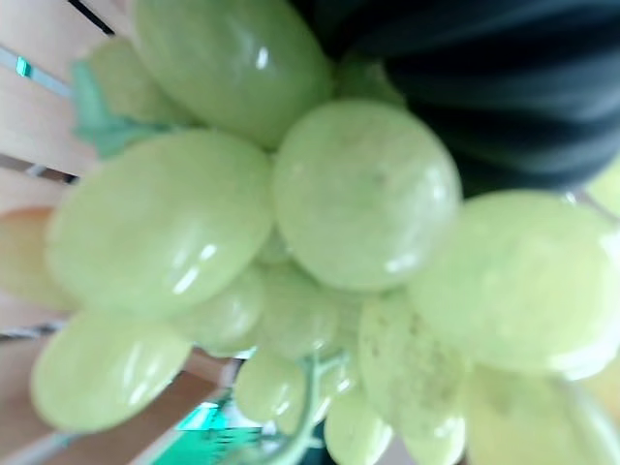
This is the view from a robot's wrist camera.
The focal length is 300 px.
measured depth of pixel <333, 112>: 5.4 cm
distance camera to pixel <266, 386>: 10.4 cm
pixel <429, 302> depth estimate: 6.5 cm
pixel <402, 73> distance from lens: 5.5 cm
pixel <269, 407> or pixel <121, 49> nearer camera: Pixel <121, 49>
distance between pixel <333, 112> and pixel <402, 73>: 1.5 cm
pixel <122, 137> depth estimate: 6.2 cm
distance pixel <429, 302> to pixel <122, 137>: 7.2 cm
